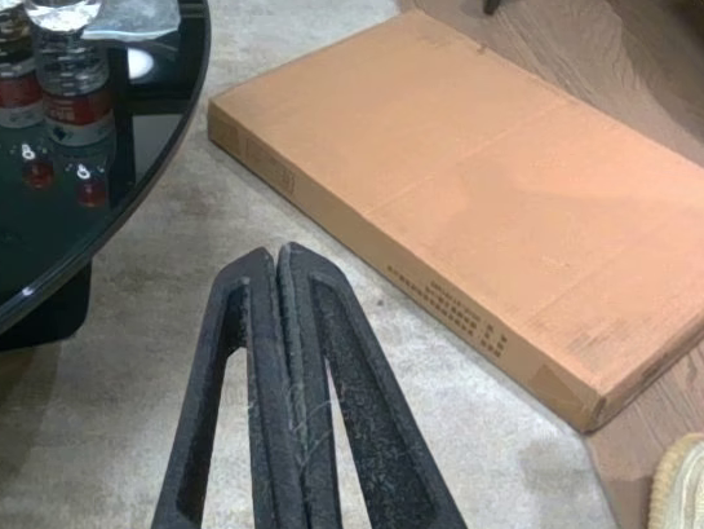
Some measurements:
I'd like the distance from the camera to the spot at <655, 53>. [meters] It's about 1.616m away.
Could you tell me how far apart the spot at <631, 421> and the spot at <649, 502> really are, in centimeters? Around 11.2cm.
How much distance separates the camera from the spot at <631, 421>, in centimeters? Somewhere near 102.7cm.
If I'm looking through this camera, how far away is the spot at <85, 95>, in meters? The depth is 0.633m.
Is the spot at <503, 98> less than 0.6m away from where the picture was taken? No.
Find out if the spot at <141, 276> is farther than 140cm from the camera No.
